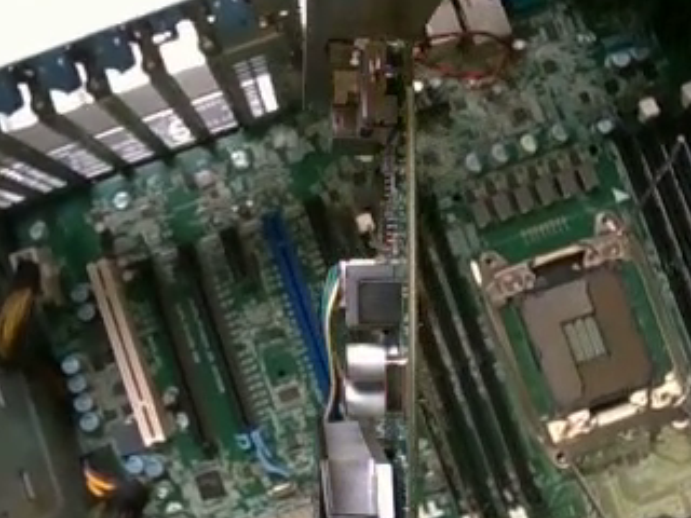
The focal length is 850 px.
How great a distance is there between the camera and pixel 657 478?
38.6 centimetres

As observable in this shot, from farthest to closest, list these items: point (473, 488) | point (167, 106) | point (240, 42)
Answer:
point (473, 488) > point (167, 106) > point (240, 42)

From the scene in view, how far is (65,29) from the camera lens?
243mm

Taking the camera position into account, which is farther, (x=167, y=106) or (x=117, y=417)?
(x=117, y=417)

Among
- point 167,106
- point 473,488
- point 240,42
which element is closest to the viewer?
point 240,42

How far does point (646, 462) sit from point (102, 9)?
0.980 ft

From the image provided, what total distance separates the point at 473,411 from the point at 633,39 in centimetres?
18.6

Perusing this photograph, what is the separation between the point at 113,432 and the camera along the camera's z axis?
0.383m

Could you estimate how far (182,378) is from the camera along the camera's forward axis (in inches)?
15.01

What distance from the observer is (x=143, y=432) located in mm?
372

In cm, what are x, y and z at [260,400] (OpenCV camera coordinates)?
(-3.9, 6.5, 38.7)

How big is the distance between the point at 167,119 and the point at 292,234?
83mm

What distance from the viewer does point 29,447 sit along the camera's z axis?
341 mm

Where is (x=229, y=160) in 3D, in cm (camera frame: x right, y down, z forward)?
(-5.4, -4.6, 39.6)

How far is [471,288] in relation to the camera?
39.1cm

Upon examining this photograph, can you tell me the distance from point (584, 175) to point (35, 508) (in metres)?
0.274

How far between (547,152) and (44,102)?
0.225 m

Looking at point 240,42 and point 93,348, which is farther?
point 93,348

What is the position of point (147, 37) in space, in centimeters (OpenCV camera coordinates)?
(-6.8, -7.6, 28.8)

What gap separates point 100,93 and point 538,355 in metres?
0.222

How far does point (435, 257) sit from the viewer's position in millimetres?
392

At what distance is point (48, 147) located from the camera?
321 millimetres
